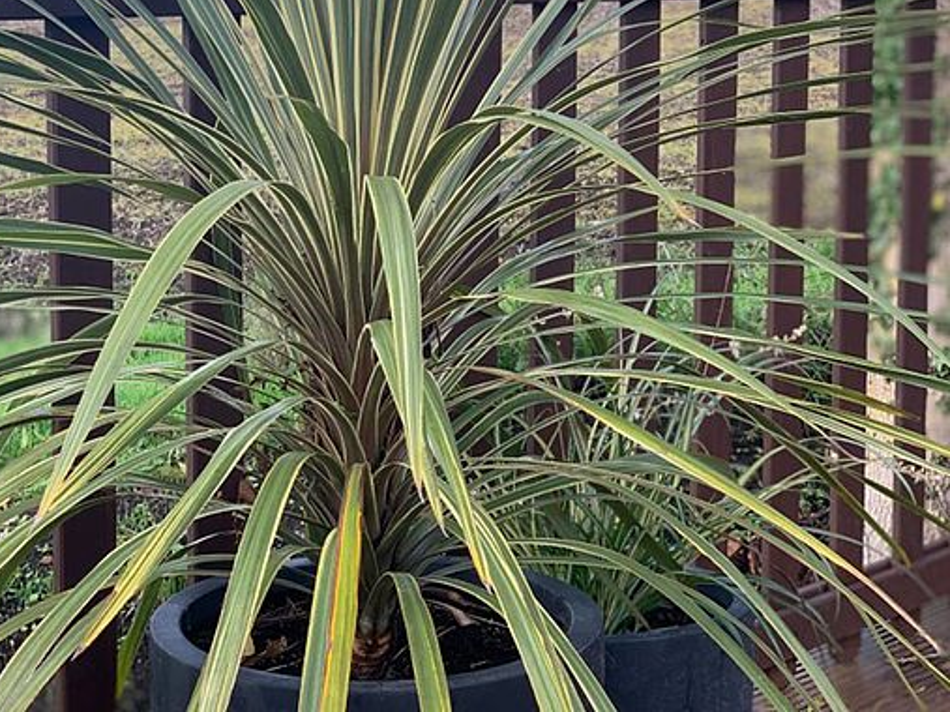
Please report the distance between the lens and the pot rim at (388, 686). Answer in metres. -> 1.799 m
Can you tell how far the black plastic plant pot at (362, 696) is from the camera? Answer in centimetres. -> 179.2 cm
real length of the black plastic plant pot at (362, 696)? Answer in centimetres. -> 39.5 cm
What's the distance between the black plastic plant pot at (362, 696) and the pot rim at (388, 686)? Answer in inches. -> 0.9 in
